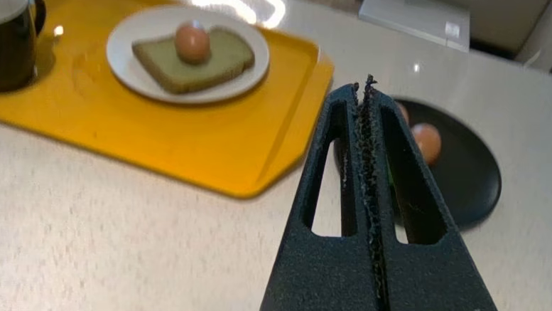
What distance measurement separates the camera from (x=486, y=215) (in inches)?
18.85

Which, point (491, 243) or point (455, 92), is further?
point (455, 92)

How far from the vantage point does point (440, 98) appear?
2.065 ft

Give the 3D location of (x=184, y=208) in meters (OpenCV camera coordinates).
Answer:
(-0.088, 0.051, 0.460)

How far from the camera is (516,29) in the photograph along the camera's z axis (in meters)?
2.039

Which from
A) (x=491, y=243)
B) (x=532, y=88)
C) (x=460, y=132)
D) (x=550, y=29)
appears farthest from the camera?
(x=550, y=29)

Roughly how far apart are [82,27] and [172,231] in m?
0.344

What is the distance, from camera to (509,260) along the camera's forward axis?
1.521 ft

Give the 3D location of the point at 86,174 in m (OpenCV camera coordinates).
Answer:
(-0.187, 0.018, 0.472)

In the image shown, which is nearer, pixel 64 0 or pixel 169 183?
pixel 169 183

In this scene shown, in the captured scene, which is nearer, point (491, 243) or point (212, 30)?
point (491, 243)

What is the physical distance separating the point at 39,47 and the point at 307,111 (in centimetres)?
34.6

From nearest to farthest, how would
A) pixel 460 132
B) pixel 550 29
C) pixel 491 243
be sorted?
pixel 491 243 → pixel 460 132 → pixel 550 29

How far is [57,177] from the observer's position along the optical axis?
46.4cm

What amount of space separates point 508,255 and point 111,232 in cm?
39.6

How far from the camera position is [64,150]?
487mm

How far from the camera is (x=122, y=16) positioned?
0.654 m

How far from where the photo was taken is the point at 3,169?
0.463 metres

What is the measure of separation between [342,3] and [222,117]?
2013 millimetres

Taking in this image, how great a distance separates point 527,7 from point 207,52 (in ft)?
6.345

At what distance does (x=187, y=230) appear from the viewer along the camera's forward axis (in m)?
0.444

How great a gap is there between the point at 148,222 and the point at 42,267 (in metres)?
0.091

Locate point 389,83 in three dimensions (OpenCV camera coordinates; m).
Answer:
(0.162, -0.102, 0.635)
